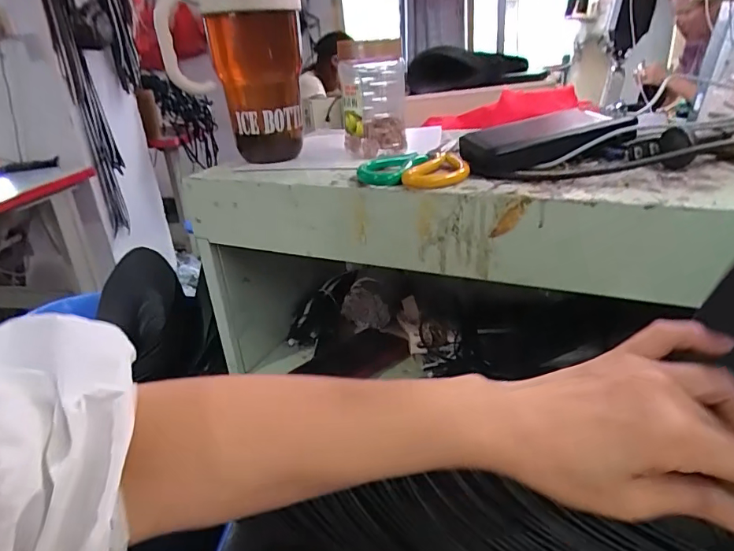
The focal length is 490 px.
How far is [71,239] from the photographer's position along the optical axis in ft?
6.89

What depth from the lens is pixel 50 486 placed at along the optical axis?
0.677 feet

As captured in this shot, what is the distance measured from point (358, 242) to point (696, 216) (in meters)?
0.27

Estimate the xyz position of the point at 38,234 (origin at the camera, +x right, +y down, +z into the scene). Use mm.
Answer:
(-1465, -184, 2174)

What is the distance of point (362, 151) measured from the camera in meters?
0.58

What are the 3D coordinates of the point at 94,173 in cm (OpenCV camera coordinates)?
(-115.8, -43.4, 207.6)

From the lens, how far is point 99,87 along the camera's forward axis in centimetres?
203.2

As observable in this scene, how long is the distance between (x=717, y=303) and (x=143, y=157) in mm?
2470

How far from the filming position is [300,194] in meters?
0.47

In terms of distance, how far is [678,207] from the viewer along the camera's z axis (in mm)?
340

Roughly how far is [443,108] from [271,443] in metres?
1.36

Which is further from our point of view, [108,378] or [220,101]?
[220,101]

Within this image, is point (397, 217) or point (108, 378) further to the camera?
point (397, 217)

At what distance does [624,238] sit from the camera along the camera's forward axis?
14.27 inches

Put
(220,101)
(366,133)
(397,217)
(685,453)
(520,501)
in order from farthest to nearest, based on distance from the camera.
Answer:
1. (220,101)
2. (366,133)
3. (397,217)
4. (520,501)
5. (685,453)

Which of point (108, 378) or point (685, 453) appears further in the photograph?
point (108, 378)

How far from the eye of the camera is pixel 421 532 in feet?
1.12

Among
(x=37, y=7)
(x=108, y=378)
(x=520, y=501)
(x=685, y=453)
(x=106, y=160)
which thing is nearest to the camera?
(x=685, y=453)

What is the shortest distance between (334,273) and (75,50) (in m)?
1.73

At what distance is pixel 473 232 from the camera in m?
0.41

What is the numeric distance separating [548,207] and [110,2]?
7.004 ft

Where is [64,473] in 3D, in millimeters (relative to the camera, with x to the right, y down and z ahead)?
(-129, 84, 208)

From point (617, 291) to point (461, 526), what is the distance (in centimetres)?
21.0
